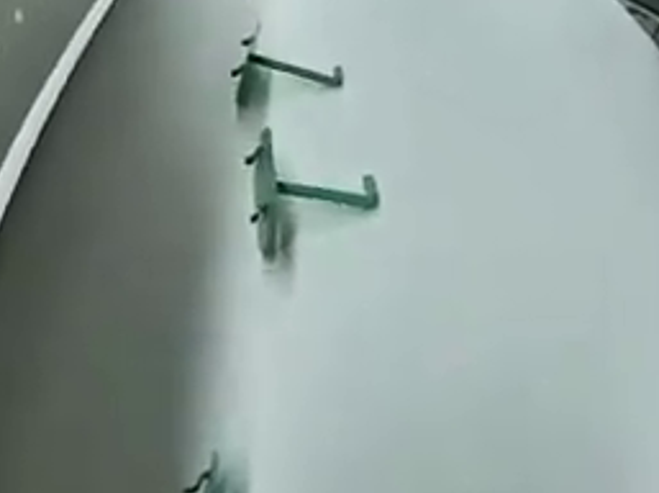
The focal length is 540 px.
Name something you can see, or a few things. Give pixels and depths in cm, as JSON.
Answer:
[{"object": "desk", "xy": [580, 306], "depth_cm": 17.0}]

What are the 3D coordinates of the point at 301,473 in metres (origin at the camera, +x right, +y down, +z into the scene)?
(-0.007, 0.058, 0.130)

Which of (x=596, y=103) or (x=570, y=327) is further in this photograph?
(x=596, y=103)

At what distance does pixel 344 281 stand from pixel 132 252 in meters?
0.07

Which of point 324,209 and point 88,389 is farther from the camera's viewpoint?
point 324,209

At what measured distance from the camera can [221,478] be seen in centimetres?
12.8

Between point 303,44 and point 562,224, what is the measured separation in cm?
14.6

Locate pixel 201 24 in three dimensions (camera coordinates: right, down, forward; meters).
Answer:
(-0.064, -0.119, 0.265)

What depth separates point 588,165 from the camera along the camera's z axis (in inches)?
8.50

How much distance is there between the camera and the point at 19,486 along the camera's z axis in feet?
0.39

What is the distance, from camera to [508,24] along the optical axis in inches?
11.44

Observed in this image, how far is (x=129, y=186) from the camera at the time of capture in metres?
0.19

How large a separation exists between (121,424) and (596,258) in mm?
169

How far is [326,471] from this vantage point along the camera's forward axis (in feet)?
0.43

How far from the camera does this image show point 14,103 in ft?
0.62

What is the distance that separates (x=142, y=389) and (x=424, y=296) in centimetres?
8.9

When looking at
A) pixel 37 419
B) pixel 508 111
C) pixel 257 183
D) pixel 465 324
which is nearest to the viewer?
pixel 37 419

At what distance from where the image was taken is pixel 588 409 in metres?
0.15
